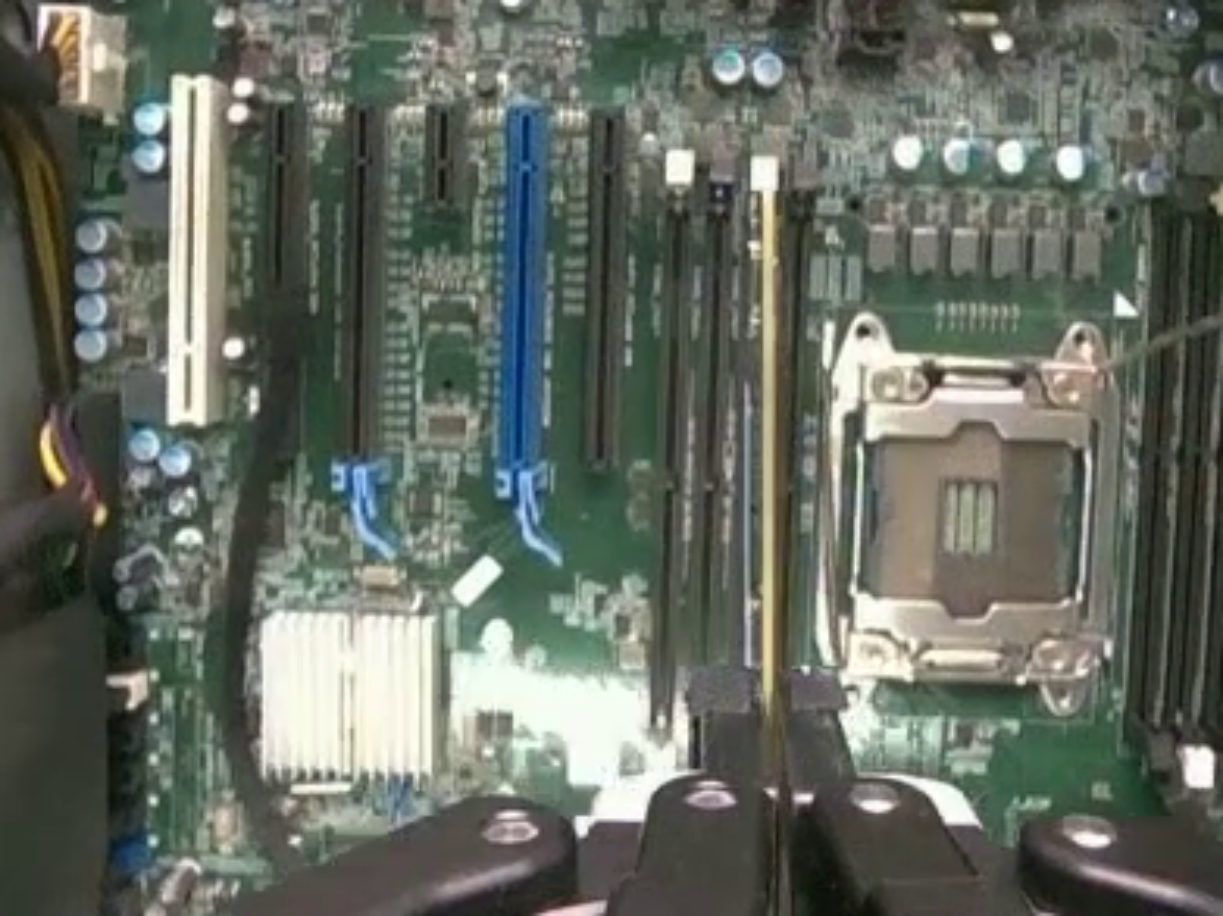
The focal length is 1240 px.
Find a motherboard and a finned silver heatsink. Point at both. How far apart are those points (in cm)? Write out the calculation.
Motherboard: pixel (439, 382), depth ≈ 32.1 cm
Finned silver heatsink: pixel (351, 689), depth ≈ 31.9 cm
Gap in the image plane ≈ 8.3 cm
Depth gap = 32.1 - 31.9 = 0.2 cm
Straight-line distance = √(gap in the image plane² + depth gap²) = √(8.3² + 0.2²) = 8.3 cm
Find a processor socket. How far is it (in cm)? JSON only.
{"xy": [964, 523], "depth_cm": 32.1}
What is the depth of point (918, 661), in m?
0.320
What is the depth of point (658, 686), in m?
0.321
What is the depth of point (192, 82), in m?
0.302
